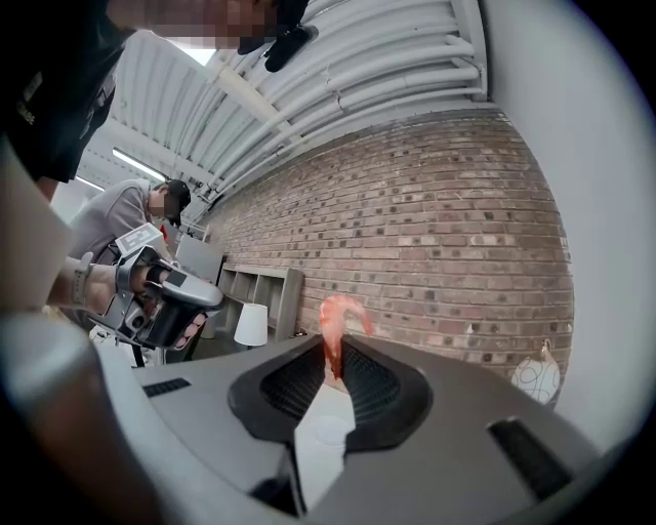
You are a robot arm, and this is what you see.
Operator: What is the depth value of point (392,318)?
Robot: 60.2 cm
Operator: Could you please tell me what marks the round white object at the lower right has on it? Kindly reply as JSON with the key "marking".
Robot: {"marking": "dark curved lines"}
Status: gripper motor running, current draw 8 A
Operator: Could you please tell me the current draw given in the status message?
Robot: The status message gives a current draw of 8 A.
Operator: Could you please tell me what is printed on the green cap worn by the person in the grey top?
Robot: The cap is black, not green.
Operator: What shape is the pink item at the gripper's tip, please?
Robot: It is curved over like a hook.
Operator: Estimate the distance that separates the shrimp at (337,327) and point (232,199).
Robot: 287.0 cm
